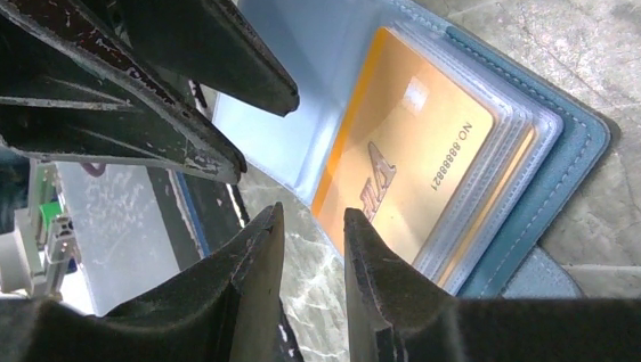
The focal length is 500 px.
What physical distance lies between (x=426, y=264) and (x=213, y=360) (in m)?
0.107

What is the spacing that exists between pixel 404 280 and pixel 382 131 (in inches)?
3.35

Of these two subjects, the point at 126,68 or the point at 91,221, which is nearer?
the point at 126,68

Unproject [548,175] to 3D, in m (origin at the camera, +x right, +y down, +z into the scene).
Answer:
(0.061, -0.001, 0.131)

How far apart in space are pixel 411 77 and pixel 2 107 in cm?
12.8

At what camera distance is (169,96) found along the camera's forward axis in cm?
14.2

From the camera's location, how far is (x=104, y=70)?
13.3cm

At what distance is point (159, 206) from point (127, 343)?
0.364 meters

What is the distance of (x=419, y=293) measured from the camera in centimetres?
8.2

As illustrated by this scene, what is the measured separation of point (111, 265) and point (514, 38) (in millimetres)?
542

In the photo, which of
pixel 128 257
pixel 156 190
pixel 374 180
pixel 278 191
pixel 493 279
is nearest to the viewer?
pixel 493 279

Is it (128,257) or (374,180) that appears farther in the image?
(128,257)

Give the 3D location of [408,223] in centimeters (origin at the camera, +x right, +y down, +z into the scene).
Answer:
(2.9, 1.4, 16.3)

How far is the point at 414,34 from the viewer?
0.497ft

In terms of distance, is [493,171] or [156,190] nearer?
[493,171]

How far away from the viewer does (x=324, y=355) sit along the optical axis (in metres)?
0.247

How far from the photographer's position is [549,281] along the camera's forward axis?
14.2 cm

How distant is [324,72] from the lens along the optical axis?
0.622 ft

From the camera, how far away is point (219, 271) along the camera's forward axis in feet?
0.308

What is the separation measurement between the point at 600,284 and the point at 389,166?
70 mm

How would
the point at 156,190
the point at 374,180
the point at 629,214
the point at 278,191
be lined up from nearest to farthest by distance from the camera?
the point at 629,214 < the point at 374,180 < the point at 278,191 < the point at 156,190

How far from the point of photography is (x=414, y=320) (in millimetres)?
69

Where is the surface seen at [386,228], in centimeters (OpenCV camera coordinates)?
(2.3, 1.6, 17.2)
